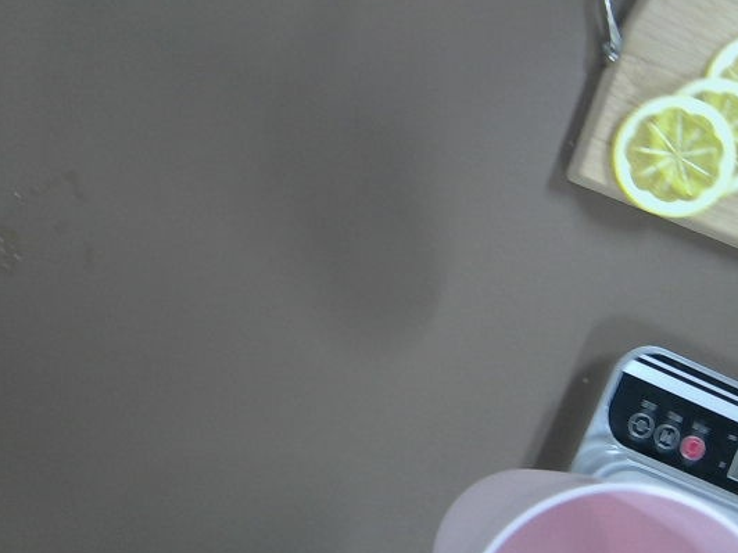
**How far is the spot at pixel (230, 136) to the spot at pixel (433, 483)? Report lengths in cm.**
19.6

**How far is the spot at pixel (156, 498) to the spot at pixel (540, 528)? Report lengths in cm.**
18.6

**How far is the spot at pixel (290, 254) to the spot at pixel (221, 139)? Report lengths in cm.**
6.4

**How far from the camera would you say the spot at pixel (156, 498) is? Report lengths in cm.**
31.1

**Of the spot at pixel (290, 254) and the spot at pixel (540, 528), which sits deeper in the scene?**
spot at pixel (290, 254)

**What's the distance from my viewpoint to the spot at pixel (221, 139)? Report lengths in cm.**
31.0

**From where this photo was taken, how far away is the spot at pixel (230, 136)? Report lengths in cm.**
31.0

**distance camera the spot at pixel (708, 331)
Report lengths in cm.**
32.9

